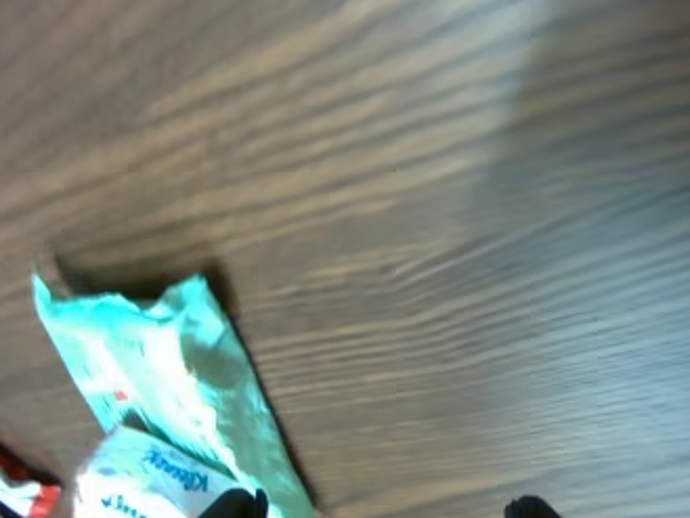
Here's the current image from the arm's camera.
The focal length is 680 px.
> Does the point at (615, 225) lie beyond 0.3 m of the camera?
nope
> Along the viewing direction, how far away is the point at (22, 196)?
0.255 m
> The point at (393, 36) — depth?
0.176 m
